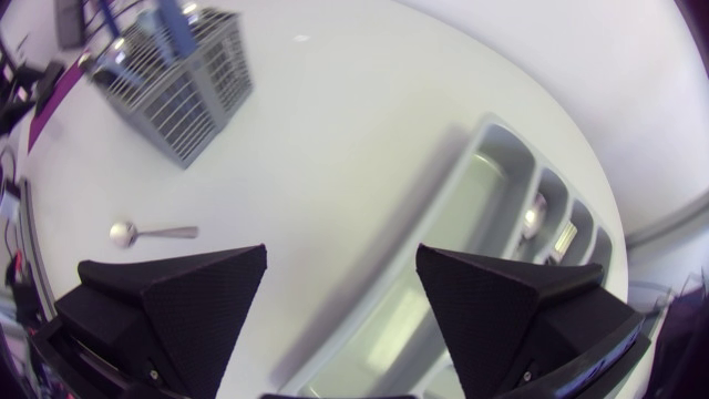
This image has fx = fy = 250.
the point at x=198, y=20 or the lone spoon @ x=150, y=232 in front: point at x=198, y=20
the tray @ x=486, y=211 or the basket @ x=172, y=72 in front: basket
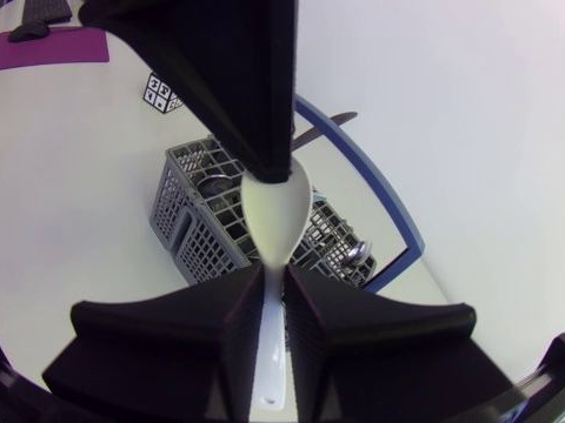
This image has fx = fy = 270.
the white spoon @ x=274, y=212 or the point at x=265, y=72 in front: point at x=265, y=72
the point at x=431, y=240 or the point at x=211, y=261 in front: point at x=211, y=261
